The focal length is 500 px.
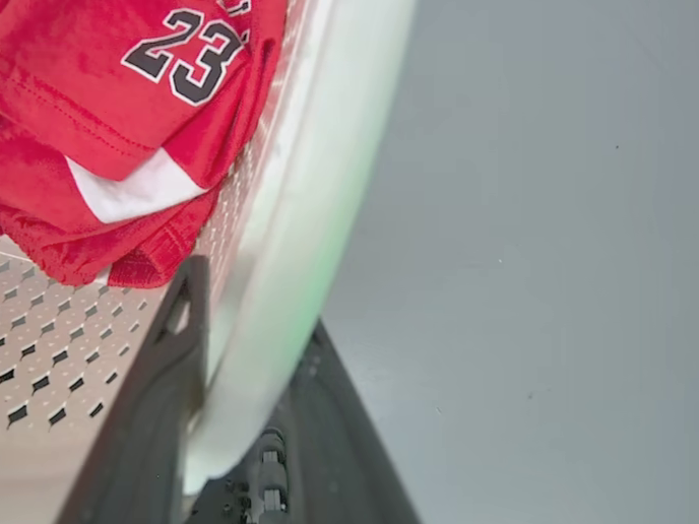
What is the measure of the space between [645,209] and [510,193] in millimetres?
109

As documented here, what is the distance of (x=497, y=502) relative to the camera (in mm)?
495

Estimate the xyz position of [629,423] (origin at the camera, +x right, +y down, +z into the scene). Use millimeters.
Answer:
(234, 138, 498)

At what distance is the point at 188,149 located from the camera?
0.171 metres

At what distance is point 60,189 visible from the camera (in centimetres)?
16.8

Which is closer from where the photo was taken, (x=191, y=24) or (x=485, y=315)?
(x=191, y=24)

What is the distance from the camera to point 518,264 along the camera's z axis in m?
0.451

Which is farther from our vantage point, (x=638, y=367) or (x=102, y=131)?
(x=638, y=367)

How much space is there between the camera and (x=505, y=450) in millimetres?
485

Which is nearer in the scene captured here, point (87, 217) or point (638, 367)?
point (87, 217)

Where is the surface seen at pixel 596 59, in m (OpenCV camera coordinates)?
(0.184, -0.155, 0.425)

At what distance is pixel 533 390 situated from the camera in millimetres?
477

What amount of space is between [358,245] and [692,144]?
0.271 meters

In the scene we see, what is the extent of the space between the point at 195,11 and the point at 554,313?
390 mm

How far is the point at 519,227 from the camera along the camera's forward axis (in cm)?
44.4

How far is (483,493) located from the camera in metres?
0.491

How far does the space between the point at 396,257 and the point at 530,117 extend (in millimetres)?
148

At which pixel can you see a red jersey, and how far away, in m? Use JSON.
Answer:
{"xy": [68, 54], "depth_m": 0.155}
